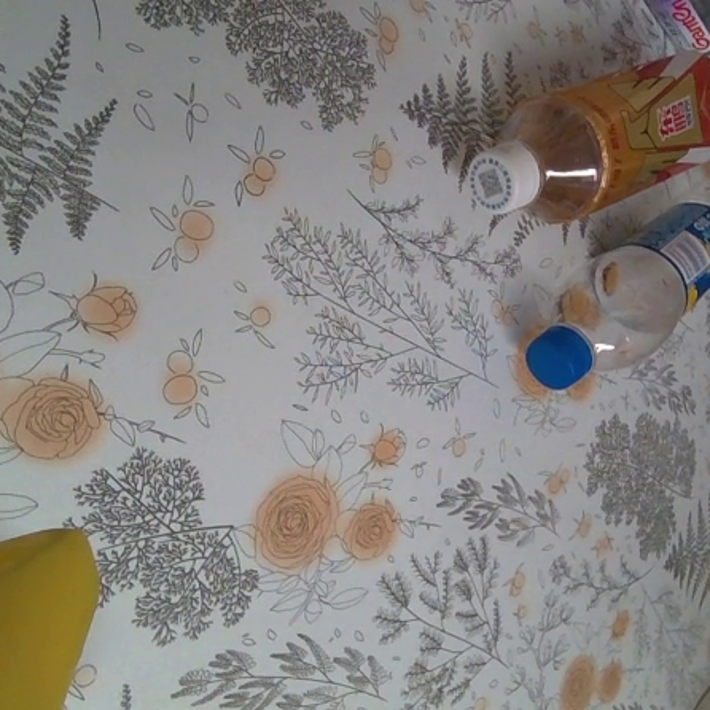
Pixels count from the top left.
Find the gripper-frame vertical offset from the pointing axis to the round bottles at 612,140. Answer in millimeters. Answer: up: 25
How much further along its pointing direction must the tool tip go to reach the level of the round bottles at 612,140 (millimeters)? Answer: 228
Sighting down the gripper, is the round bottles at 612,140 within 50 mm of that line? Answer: no
